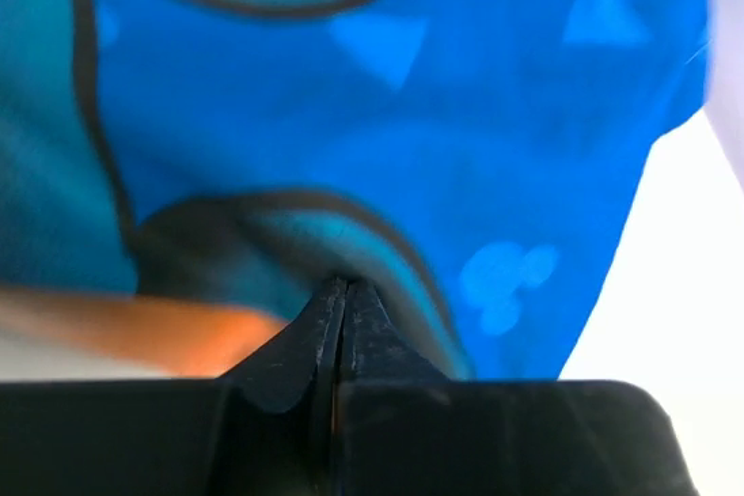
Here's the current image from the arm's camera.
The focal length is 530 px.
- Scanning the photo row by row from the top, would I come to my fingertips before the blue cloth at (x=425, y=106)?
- No.
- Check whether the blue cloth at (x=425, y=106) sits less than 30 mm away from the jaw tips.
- No.
